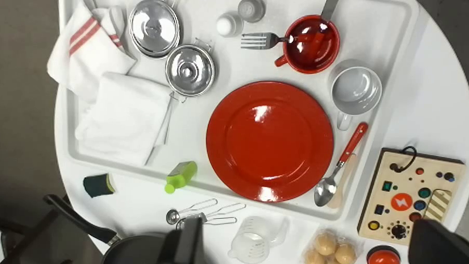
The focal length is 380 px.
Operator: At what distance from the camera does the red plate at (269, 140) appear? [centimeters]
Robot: about 77.6 centimeters
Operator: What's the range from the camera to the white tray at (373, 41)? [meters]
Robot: about 0.660 meters
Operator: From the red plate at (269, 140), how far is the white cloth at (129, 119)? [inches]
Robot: about 11.6 inches
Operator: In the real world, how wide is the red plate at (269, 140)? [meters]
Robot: about 0.259 meters
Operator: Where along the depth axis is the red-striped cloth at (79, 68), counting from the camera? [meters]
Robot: about 0.751 meters
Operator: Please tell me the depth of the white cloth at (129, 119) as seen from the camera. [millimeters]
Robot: about 793 millimeters
